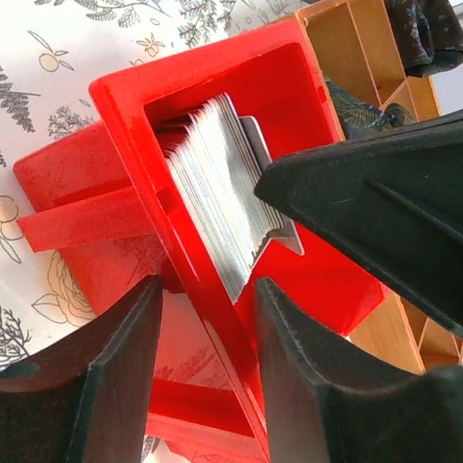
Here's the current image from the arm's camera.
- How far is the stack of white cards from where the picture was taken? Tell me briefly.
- The stack of white cards sits about 14.8 cm away.
